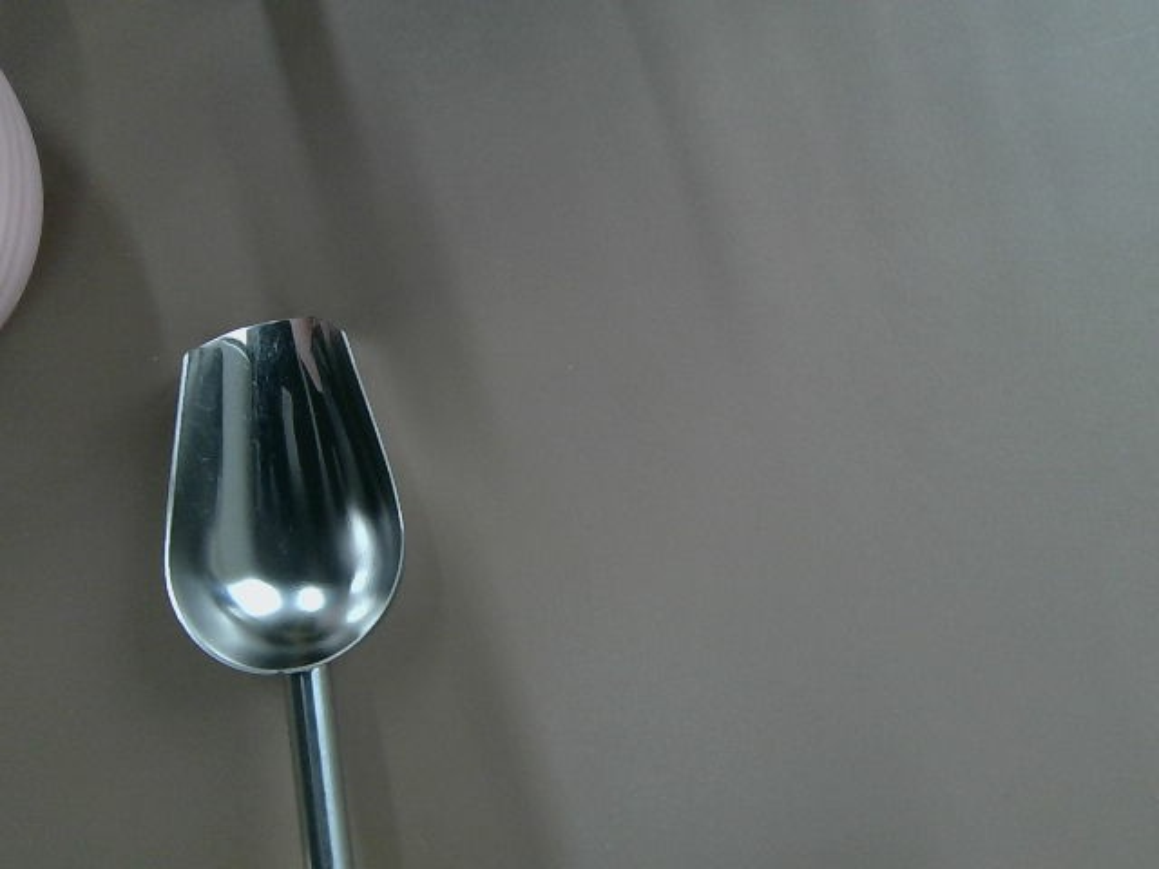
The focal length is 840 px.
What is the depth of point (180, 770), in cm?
38.1
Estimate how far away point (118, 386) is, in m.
0.376
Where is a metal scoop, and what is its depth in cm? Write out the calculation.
Location: (283, 534)
Edges: (169, 593), (392, 593)
Size in the image = 392 - 169 = 223 px
Actual size ≈ 9.1 cm
Distance = focal length · actual size / size in the image = 840 · 9.1 / 223 = 34.3 cm
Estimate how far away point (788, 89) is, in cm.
36.6
